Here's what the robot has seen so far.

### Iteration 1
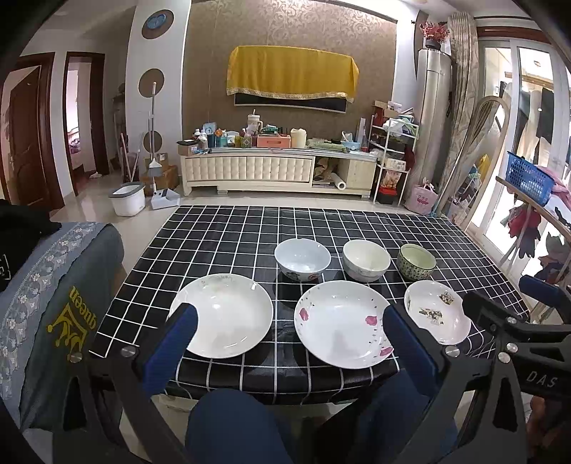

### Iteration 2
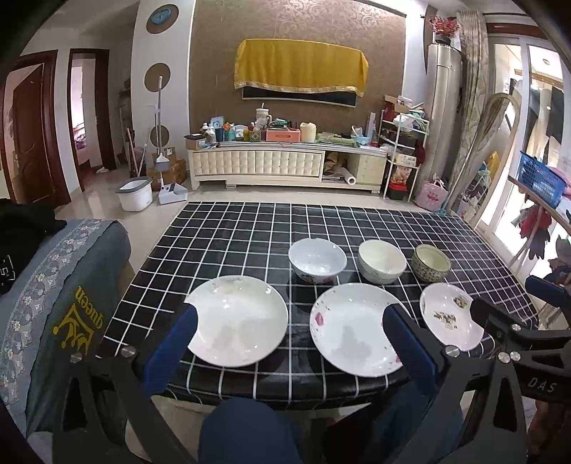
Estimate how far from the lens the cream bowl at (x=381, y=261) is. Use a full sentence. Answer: From the look of it, the cream bowl at (x=381, y=261) is 47.2 centimeters from the camera.
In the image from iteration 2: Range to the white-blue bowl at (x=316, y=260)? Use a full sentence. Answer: The distance between the lens and the white-blue bowl at (x=316, y=260) is 45.9 centimeters.
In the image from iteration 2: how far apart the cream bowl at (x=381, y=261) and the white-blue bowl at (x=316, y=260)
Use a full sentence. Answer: The Euclidean distance from the cream bowl at (x=381, y=261) to the white-blue bowl at (x=316, y=260) measures 15.7 centimeters.
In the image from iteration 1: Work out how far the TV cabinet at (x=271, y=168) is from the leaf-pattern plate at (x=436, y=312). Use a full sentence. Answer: The leaf-pattern plate at (x=436, y=312) lies at a distance from the TV cabinet at (x=271, y=168) of about 162.9 centimeters.
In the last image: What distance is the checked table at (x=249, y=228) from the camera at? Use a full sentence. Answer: The checked table at (x=249, y=228) has a depth from the camera of 58.2 centimeters.
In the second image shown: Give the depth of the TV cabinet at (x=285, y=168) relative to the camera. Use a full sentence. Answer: The photo places the TV cabinet at (x=285, y=168) at a depth of 174.6 centimeters.
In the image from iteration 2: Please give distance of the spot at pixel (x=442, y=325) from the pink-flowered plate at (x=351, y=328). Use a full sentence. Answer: The spot at pixel (x=442, y=325) and the pink-flowered plate at (x=351, y=328) sit about 20.3 centimeters from each other.
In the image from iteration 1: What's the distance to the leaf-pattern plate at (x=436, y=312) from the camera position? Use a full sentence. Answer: From the look of it, the leaf-pattern plate at (x=436, y=312) is 37.4 centimeters from the camera.
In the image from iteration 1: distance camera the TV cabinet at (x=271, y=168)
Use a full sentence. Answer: The depth at the TV cabinet at (x=271, y=168) is 174.5 centimeters.
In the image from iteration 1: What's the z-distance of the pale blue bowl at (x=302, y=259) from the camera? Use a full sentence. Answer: The range from the camera to the pale blue bowl at (x=302, y=259) is 47.7 centimeters.
